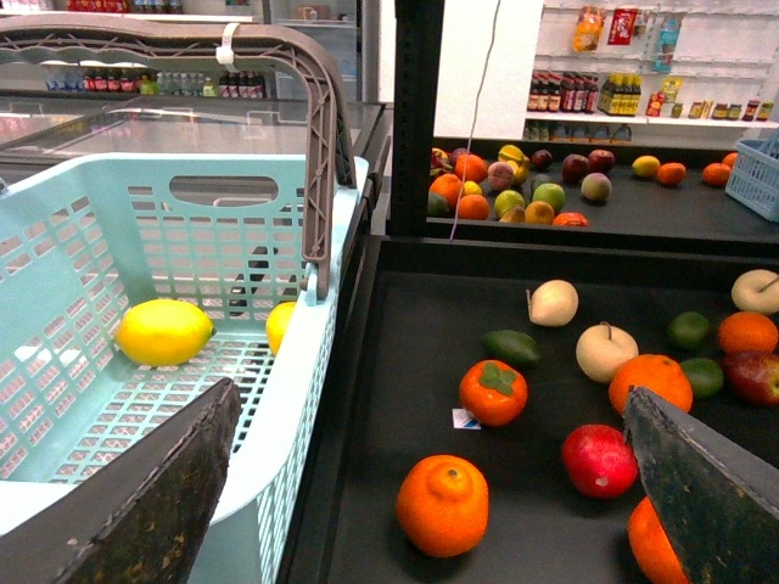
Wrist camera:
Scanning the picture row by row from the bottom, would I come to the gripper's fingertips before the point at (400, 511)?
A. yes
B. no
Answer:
B. no
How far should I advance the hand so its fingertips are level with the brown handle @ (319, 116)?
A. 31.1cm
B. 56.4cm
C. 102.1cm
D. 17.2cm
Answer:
D. 17.2cm
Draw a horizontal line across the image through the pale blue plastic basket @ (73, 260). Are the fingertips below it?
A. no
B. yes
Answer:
B. yes
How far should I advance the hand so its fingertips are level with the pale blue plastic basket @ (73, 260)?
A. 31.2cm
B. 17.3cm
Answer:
A. 31.2cm
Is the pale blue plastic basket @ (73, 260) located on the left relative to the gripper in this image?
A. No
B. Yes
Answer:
B. Yes
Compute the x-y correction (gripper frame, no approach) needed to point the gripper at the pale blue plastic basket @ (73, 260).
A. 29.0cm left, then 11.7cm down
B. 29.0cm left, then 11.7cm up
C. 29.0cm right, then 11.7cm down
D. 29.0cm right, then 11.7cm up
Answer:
A. 29.0cm left, then 11.7cm down
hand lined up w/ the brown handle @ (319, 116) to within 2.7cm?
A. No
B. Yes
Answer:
A. No
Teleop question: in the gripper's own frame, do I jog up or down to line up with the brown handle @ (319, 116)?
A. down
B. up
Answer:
B. up
